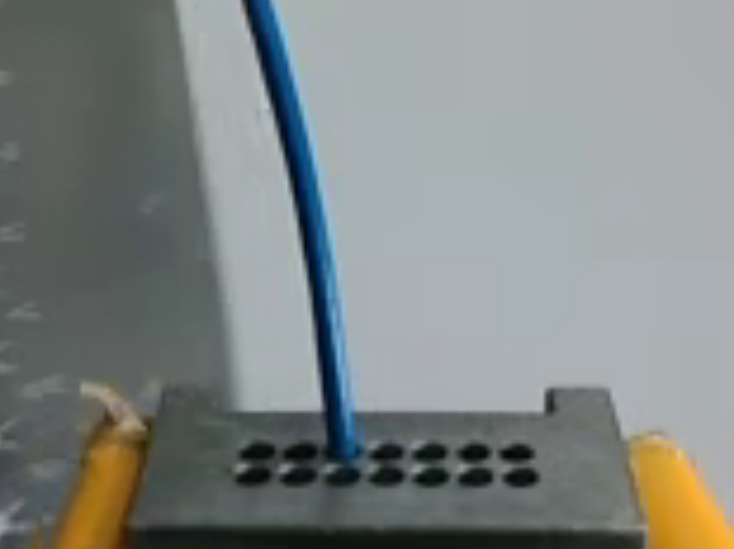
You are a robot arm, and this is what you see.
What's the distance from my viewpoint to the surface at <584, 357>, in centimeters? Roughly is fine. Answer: 38 cm
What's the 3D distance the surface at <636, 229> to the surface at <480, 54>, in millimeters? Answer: 64 mm
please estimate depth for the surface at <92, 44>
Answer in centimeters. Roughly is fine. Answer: 37 cm
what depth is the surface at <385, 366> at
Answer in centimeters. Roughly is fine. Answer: 37 cm
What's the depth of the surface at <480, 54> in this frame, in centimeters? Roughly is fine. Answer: 39 cm
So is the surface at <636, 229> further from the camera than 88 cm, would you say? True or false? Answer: False
